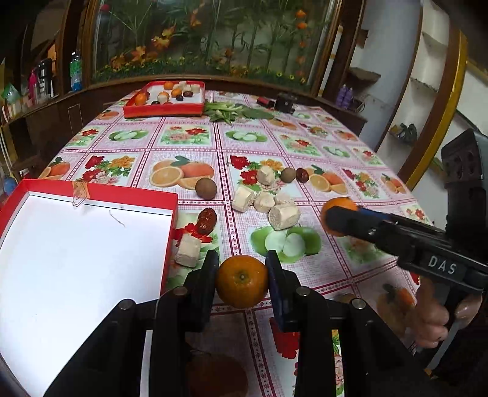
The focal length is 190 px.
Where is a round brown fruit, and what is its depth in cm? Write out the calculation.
Position in the image: (206, 188)
Edges: (198, 180), (214, 197)
Apparent span = √((214 - 198)² + (197 - 180)²) = 23 px
Physical span ≈ 2.7 cm
Depth = focal length · physical span / apparent span = 190 · 2.7 / 23 = 22.3 cm
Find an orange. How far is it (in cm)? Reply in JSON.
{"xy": [241, 283], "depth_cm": 9.6}
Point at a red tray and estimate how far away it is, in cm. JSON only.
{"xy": [173, 108], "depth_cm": 37.0}
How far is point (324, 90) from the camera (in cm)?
139.0
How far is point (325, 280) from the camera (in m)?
0.171
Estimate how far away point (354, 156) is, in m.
0.434
